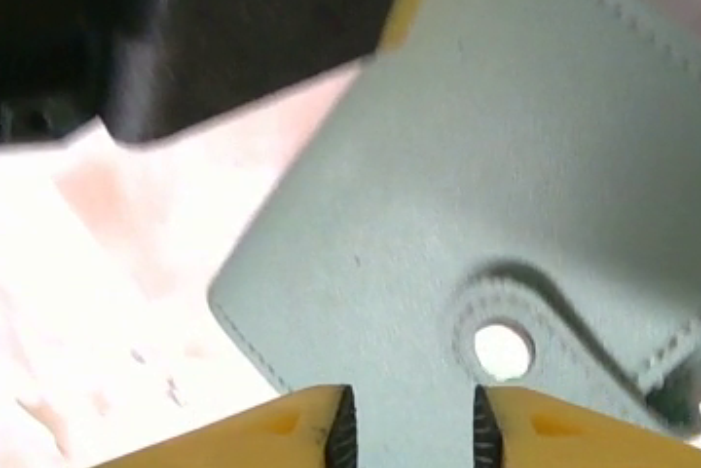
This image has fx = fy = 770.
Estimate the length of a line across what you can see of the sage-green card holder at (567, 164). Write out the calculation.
Real span ~ 8.2 cm
Opposite edges: (331, 111), (698, 404)
Span in the image = sqrt((698 - 331)**2 + (404 - 111)**2) = 470 px
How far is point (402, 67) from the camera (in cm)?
13.1
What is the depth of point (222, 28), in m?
0.089
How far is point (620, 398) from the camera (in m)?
0.121
